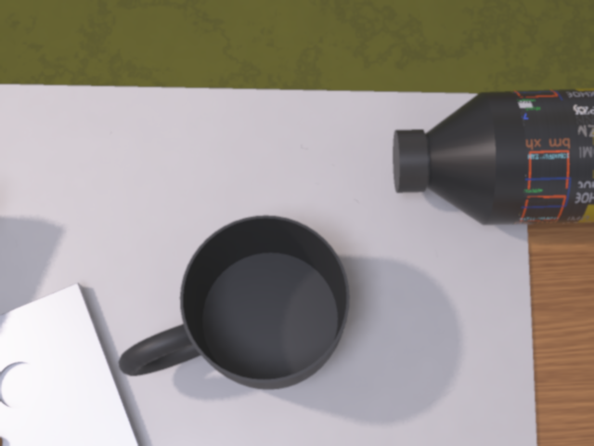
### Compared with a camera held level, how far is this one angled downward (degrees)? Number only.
74

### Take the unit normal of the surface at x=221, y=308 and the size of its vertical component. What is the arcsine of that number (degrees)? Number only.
90

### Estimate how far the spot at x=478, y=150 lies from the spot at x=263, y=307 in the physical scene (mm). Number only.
125

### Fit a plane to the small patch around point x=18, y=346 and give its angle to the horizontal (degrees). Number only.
0

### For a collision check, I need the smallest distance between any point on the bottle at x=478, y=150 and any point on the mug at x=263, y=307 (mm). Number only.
47

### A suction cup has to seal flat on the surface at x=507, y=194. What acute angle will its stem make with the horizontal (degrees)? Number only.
39

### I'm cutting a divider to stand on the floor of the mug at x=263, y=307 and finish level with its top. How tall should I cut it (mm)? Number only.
53

